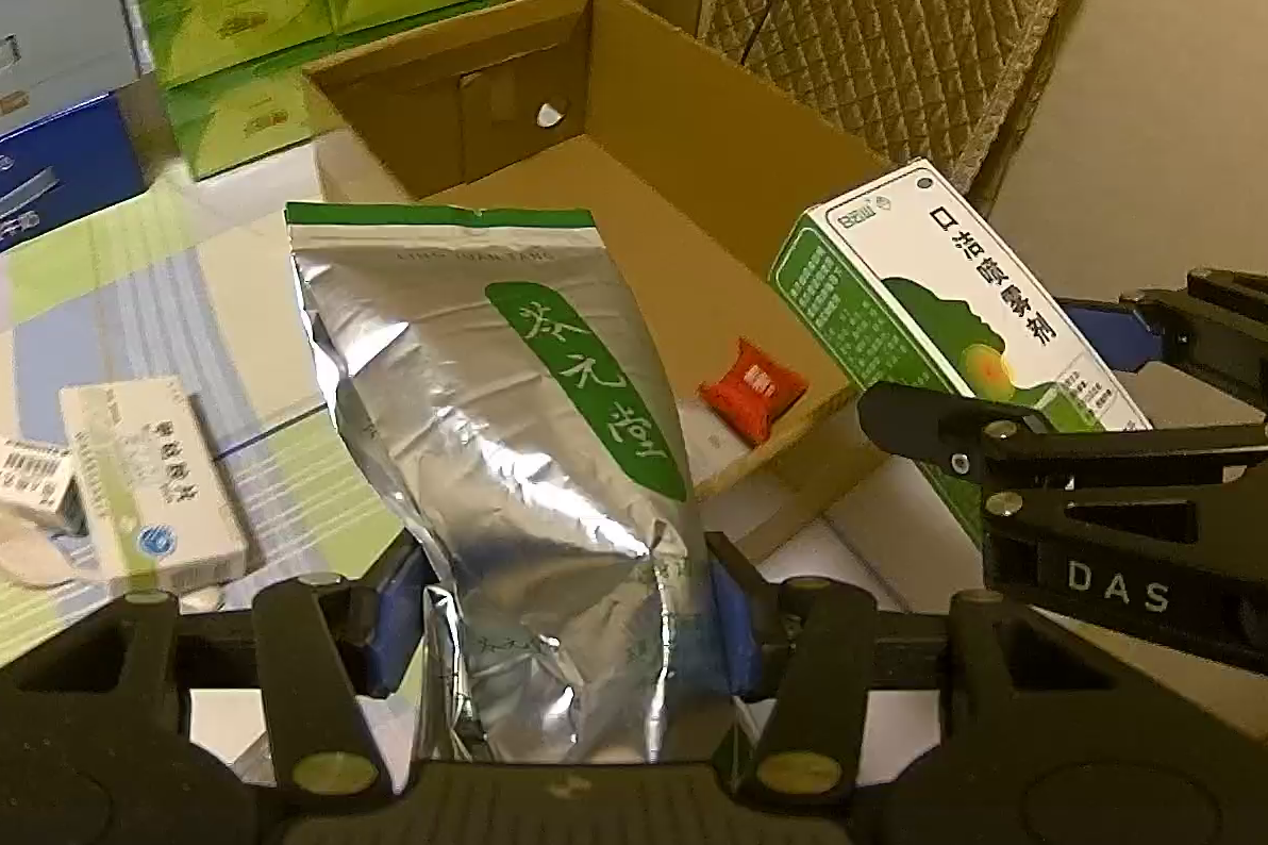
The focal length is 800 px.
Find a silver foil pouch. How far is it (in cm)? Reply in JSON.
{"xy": [488, 368], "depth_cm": 14.0}
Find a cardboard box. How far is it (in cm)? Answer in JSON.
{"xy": [21, 36], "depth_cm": 40.6}
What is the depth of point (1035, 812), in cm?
4.8
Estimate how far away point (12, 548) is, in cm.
34.9
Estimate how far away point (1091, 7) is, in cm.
61.3
